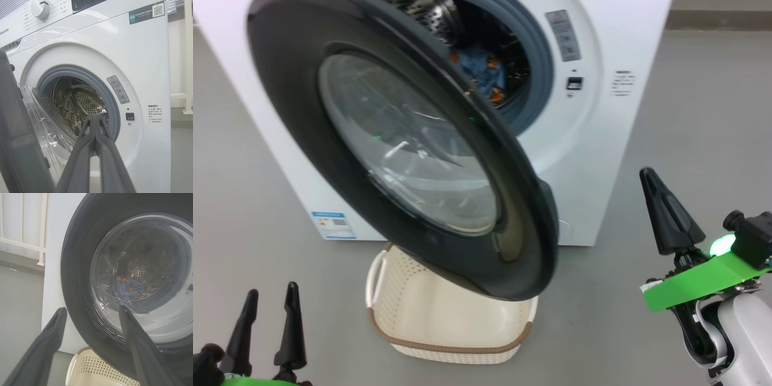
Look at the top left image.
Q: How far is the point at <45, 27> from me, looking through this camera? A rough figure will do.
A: 14 inches
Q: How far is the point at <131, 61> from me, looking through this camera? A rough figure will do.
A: 12 inches
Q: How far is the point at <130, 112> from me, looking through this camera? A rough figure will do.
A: 14 inches
